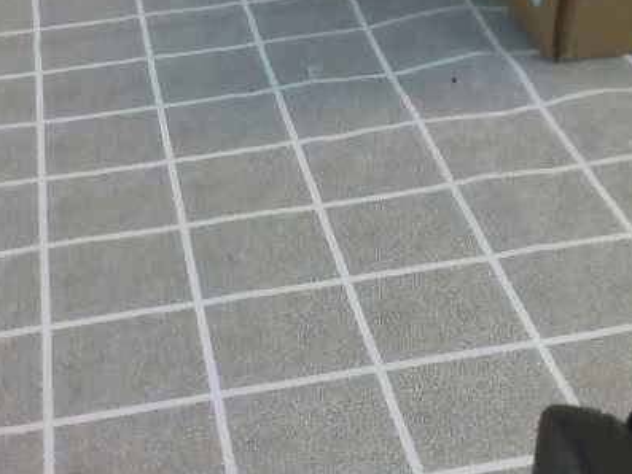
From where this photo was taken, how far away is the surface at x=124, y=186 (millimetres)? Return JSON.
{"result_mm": 347}
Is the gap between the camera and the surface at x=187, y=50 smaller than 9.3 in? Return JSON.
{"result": false}
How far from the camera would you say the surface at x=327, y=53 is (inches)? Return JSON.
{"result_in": 16.4}
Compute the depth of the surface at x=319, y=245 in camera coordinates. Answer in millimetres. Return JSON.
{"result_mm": 322}
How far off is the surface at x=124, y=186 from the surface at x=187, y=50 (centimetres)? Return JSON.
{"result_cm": 9.7}
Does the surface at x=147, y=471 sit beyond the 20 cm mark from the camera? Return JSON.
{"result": true}
